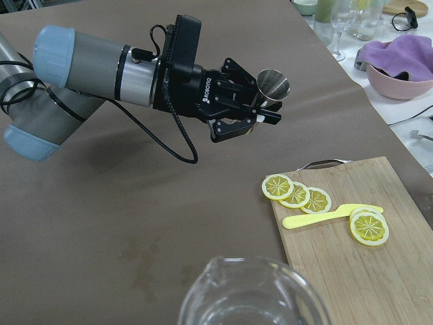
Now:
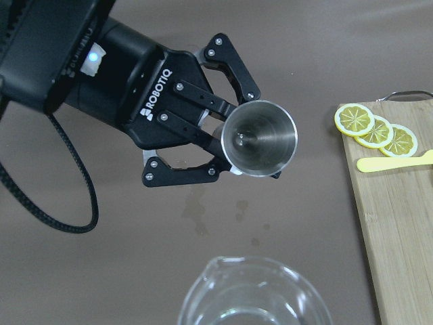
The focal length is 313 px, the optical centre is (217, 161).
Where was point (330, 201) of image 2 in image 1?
[265, 258]
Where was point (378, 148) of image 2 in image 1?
[299, 208]
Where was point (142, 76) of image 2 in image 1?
moved
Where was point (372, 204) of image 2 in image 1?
[298, 255]
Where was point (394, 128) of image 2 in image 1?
[310, 190]
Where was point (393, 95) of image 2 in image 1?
[309, 165]
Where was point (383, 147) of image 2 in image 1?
[303, 207]
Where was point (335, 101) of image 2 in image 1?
[263, 175]
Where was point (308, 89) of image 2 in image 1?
[241, 167]
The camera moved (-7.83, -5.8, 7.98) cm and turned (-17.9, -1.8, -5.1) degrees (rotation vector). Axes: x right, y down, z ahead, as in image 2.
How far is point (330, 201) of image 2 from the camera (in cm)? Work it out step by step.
In image 1: (265, 258)
Lens distortion: small
Corrected for the turn = (265, 258) rotated by (17.9, 1.8, 5.1) degrees = (268, 162)
Disparity in x = 268 - 330 = -62 px
Pixels from centre = 268 - 217 = 51 px
Depth = (focal length * move right - pixels from centre * move ahead) / disparity = (313 * (-7.83) - 51 * 7.98) / (-62) = (-2450.79 - 406.98) / (-62) = -2857.77 / (-62) = 46.1 cm
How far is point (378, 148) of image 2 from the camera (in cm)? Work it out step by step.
In image 1: (299, 208)
Lens distortion: small
Corrected for the turn = (299, 208) rotated by (17.9, 1.8, 5.1) degrees = (309, 117)
Disparity in x = 309 - 378 = -69 px
Pixels from centre = 309 - 217 = 92 px
Depth = (focal length * move right - pixels from centre * move ahead) / disparity = (313 * (-7.83) - 92 * 7.98) / (-69) = (-2450.79 - 734.16) / (-69) = -3184.95 / (-69) = 46.2 cm
